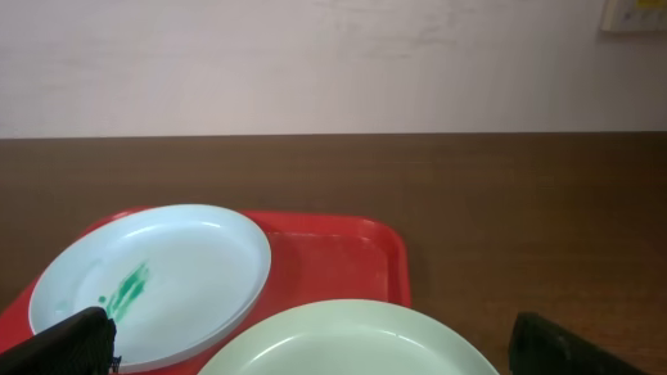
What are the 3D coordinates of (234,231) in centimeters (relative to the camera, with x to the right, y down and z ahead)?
(-9.4, 4.2, 39.2)

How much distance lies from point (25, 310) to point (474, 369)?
33.0 centimetres

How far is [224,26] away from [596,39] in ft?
1.616

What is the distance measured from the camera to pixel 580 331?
0.310 meters

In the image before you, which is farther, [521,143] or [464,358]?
[521,143]

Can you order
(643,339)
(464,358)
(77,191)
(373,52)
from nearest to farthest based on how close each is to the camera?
(464,358) < (643,339) < (77,191) < (373,52)

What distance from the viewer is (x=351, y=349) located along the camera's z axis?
28.0cm

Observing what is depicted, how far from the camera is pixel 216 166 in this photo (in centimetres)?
54.7

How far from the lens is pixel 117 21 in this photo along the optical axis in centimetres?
54.9

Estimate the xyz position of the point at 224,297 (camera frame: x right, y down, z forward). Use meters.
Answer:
(-0.088, 0.089, 0.333)

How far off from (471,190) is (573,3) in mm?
284

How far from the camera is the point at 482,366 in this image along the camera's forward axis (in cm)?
25.5

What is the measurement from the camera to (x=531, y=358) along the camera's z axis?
0.089 metres

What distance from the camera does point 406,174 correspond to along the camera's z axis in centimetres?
51.7

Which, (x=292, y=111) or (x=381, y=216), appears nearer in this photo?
(x=381, y=216)

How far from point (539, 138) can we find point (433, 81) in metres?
0.171

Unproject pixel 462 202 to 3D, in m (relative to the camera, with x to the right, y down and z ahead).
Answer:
(0.139, 0.016, 0.463)

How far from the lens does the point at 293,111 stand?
0.613 meters

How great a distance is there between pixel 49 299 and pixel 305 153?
0.346m

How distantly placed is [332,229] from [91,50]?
44.8cm

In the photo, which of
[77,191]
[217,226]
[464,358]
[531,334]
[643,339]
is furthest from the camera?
[77,191]

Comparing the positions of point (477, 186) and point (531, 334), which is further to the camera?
point (477, 186)

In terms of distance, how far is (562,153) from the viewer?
1.837 ft
